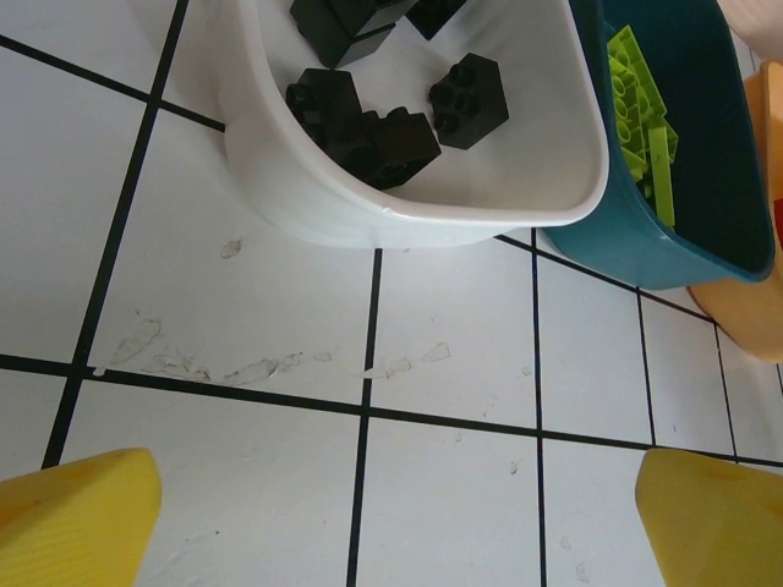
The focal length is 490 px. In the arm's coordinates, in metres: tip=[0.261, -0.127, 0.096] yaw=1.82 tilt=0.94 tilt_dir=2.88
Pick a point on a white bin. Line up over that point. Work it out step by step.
White bin: pixel (536, 174)
Where the gripper would land: (249, 465)
Gap right in the image ≈ 0.115 m
Gap up in the image ≈ 0.134 m
Image right, in the arm's axes = (cos(yaw), sin(yaw)) = (cos(1.82), sin(1.82)) = (-0.247, 0.969)
Image up, in the arm's axes = (-sin(yaw), cos(yaw)) = (-0.969, -0.247)
Move = gap right × image right + gap up × image up = 0.115 × (-0.247, 0.969) + 0.134 × (-0.969, -0.247) = (-0.158, 0.078) m
New position = tip + move = (0.261, -0.127) + (-0.158, 0.078) = (0.103, -0.049) m
Distance to move = √((-0.158)² + 0.078²) = 0.176 m
Lined up before the move (within 0.02 m)? 0.176 ≥ 0.02, so no
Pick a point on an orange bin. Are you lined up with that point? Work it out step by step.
Orange bin: pixel (749, 311)
Where the gripper would land: (249, 465)
Gap right in the image ≈ 0.327 m
Gap up in the image ≈ 0.100 m
Image right, in the arm's axes = (cos(yaw), sin(yaw)) = (cos(1.82), sin(1.82)) = (-0.247, 0.969)
Image up, in the arm's axes = (-sin(yaw), cos(yaw)) = (-0.969, -0.247)
Move = gap right × image right + gap up × image up = 0.327 × (-0.247, 0.969) + 0.100 × (-0.969, -0.247) = (-0.178, 0.292) m
New position = tip + move = (0.261, -0.127) + (-0.178, 0.292) = (0.083, 0.165) m
Distance to move = √((-0.178)² + 0.292²) = 0.342 m
Lined up (within 0.02 m)? 0.342 ≥ 0.02, so no
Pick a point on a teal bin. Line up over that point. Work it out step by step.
Teal bin: pixel (718, 239)
Where the gripper would land: (249, 465)
Gap right in the image ≈ 0.282 m
Gap up in the image ≈ 0.140 m
Image right, in the arm's axes = (cos(yaw), sin(yaw)) = (cos(1.82), sin(1.82)) = (-0.247, 0.969)
Image up, in the arm's axes = (-sin(yaw), cos(yaw)) = (-0.969, -0.247)
Move = gap right × image right + gap up × image up = 0.282 × (-0.247, 0.969) + 0.140 × (-0.969, -0.247) = (-0.205, 0.239) m
New position = tip + move = (0.261, -0.127) + (-0.205, 0.239) = (0.056, 0.112) m
Distance to move = √((-0.205)² + 0.239²) = 0.315 m
Lined up before the move (within 0.02 m)? 0.315 ≥ 0.02, so no
